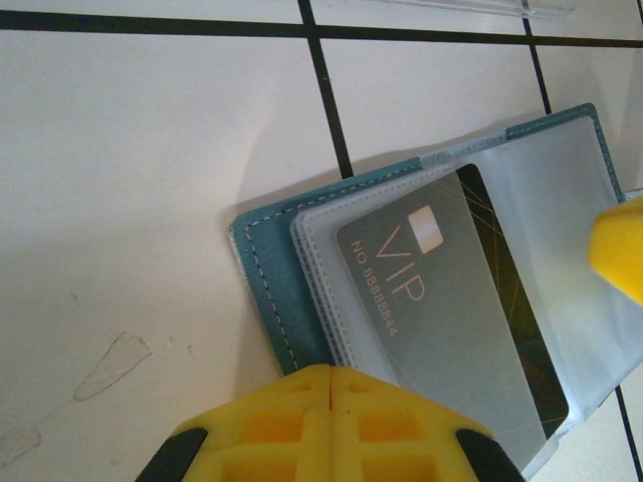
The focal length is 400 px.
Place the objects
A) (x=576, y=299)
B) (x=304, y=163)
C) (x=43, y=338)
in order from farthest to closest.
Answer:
(x=576, y=299), (x=304, y=163), (x=43, y=338)

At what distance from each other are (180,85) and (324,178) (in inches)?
1.61

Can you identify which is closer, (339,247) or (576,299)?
(339,247)

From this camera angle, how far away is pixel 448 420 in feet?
0.218

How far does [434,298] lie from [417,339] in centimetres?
1.2

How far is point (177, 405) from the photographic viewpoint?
0.083m

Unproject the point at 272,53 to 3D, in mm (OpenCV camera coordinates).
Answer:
(-12, -49, 102)

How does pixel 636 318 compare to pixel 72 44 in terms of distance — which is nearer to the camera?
pixel 72 44

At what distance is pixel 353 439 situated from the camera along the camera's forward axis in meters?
0.062

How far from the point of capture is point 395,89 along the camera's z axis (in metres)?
0.120

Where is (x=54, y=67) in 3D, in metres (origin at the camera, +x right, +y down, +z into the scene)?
(-0.054, -0.035, 0.079)

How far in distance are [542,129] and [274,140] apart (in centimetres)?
10.1

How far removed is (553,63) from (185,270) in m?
0.165

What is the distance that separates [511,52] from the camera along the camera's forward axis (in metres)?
0.149

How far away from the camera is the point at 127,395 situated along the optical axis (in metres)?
0.079

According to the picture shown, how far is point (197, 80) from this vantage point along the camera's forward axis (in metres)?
0.093

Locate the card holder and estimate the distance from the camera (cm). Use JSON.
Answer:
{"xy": [263, 271], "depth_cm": 9.1}

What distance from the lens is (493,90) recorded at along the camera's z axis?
14.1 centimetres
